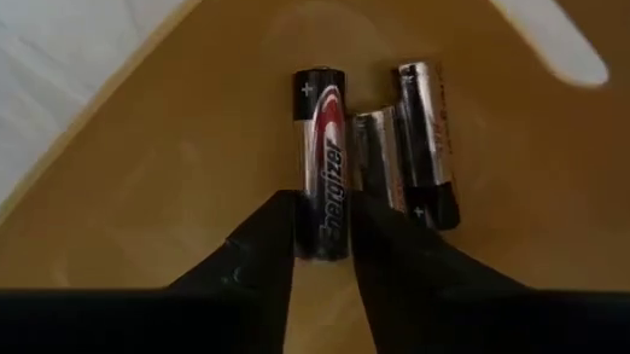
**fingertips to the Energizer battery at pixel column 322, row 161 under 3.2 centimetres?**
Yes

